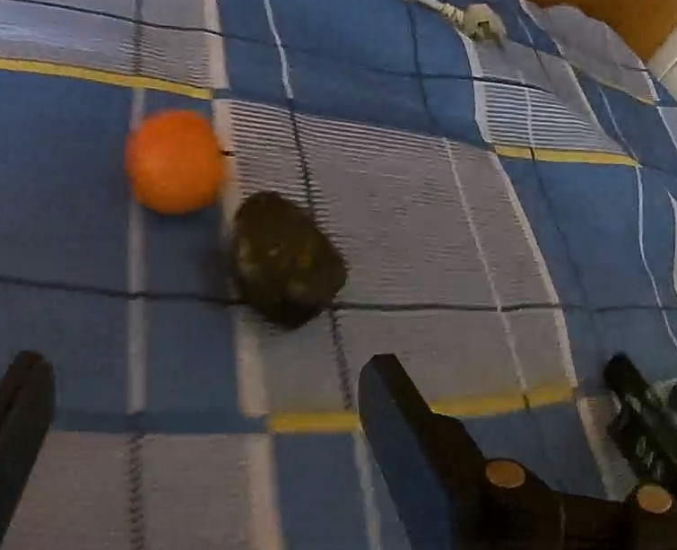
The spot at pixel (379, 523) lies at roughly 0.183 m from the camera.
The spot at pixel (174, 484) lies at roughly 0.158 m from the camera.
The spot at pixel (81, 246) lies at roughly 0.181 m from the camera.
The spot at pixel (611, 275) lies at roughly 0.331 m from the camera.
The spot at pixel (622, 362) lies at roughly 0.277 m from the camera.
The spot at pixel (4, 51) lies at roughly 0.202 m from the camera.
